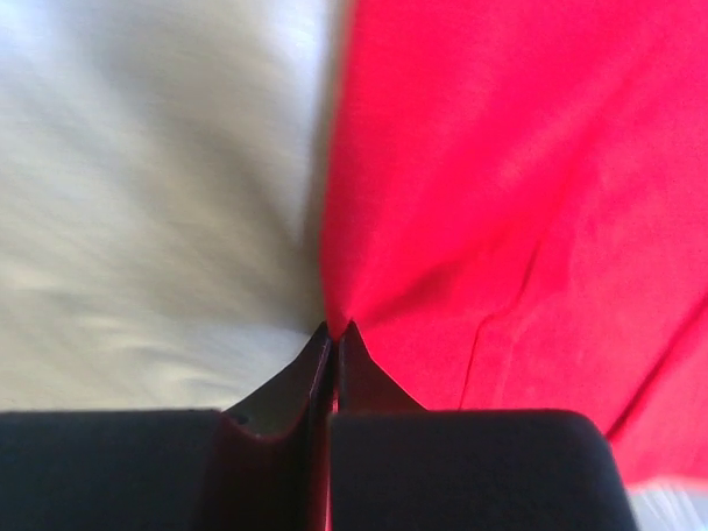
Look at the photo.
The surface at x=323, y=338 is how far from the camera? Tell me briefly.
The surface at x=323, y=338 is at a depth of 12.6 cm.
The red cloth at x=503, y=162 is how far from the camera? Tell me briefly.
The red cloth at x=503, y=162 is at a depth of 13.0 cm.
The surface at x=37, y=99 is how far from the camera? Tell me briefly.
The surface at x=37, y=99 is at a depth of 9.9 cm.
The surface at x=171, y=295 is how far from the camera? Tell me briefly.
The surface at x=171, y=295 is at a depth of 13.2 cm.
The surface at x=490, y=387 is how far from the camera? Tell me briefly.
The surface at x=490, y=387 is at a depth of 17.4 cm.
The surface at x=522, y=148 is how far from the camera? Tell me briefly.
The surface at x=522, y=148 is at a depth of 12.9 cm.
